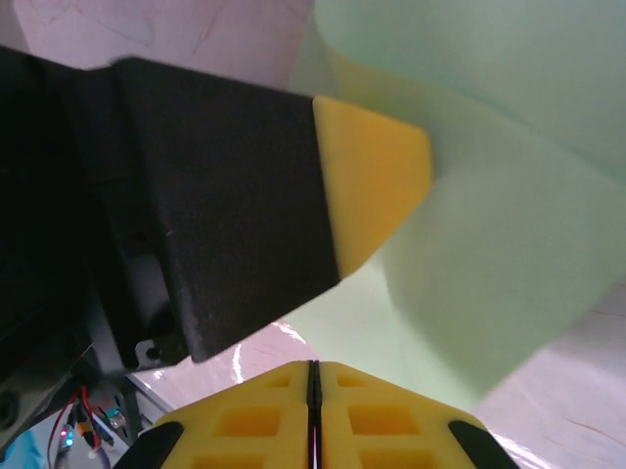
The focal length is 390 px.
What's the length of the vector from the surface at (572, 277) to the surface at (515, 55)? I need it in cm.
approx 5.2 centimetres
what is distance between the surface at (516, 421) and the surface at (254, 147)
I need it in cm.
Around 10.6 centimetres, point to point.
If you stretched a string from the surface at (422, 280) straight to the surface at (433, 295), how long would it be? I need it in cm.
About 0.5 centimetres.
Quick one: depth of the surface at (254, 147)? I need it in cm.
6.8 centimetres.
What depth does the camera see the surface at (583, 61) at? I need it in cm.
Depth: 7.5 centimetres.
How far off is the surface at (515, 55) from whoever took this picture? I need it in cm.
Its depth is about 8.2 centimetres.
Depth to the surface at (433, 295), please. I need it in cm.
Looks like 11.2 centimetres.
